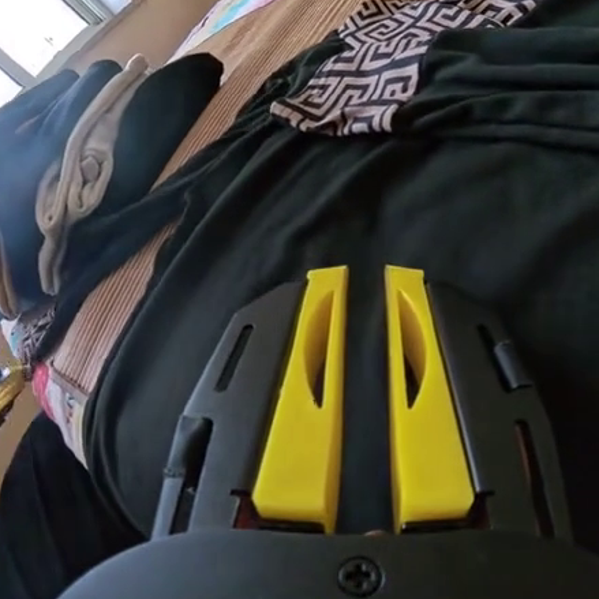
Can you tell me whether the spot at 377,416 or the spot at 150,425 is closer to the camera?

the spot at 377,416

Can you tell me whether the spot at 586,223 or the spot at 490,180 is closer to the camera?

the spot at 586,223

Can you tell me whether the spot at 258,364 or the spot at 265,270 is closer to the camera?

the spot at 258,364

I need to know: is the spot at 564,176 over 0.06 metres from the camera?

yep

